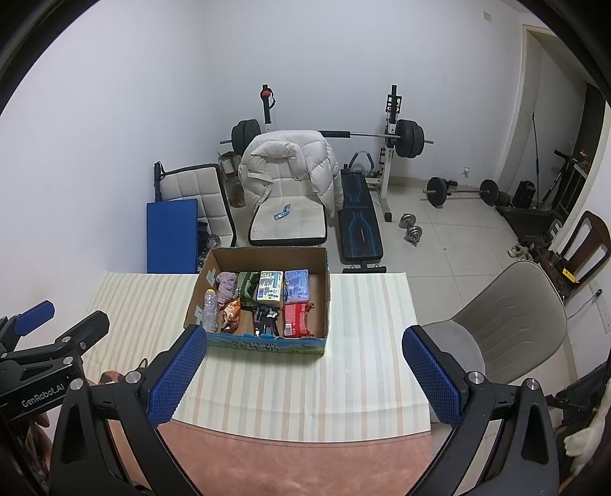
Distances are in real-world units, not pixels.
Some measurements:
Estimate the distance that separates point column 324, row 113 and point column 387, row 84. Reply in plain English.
The distance of point column 324, row 113 from point column 387, row 84 is about 0.626 m.

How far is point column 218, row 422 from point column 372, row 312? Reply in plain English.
The 3D distance between point column 218, row 422 and point column 372, row 312 comes to 0.489 m.

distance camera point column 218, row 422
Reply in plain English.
The camera is separated from point column 218, row 422 by 0.428 m.

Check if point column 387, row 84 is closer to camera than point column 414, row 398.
no

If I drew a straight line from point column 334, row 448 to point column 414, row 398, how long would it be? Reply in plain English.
The distance separating point column 334, row 448 and point column 414, row 398 is roughly 0.219 m.

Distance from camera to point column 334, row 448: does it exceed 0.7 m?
no

